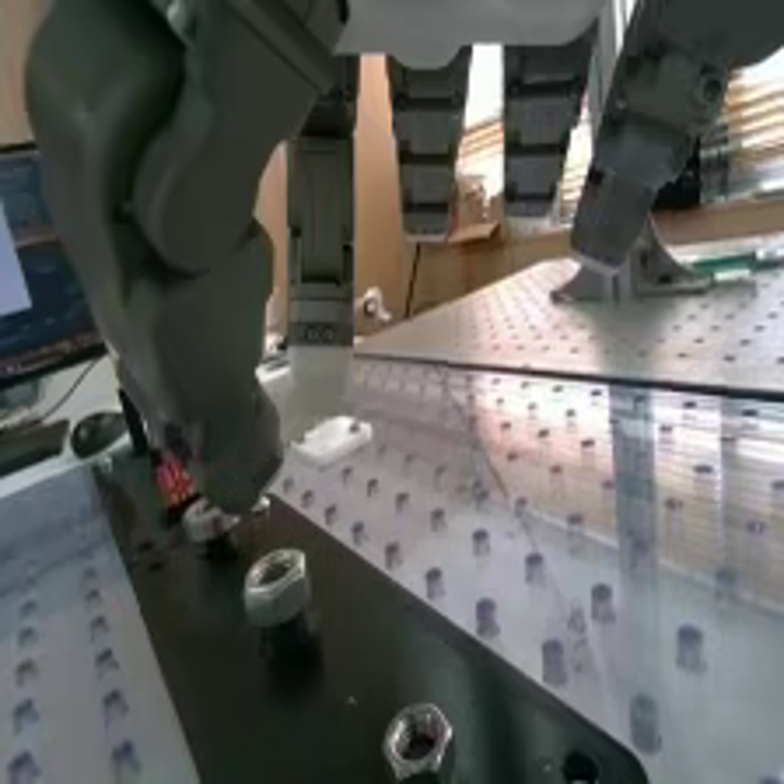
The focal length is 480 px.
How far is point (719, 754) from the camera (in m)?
0.10
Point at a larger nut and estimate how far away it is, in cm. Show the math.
Pixel: (421, 740)
Edges: (386, 743), (453, 743)
Span in pixels = 453 - 386 = 67 px
Real span: about 1.3 cm
Depth = focal length * real span / span in pixels = 480 * 1.3 / 67 = 9.3 cm
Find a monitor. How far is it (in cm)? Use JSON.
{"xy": [47, 323], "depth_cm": 89.5}
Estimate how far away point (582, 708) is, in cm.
11.5
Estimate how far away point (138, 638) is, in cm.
18.1
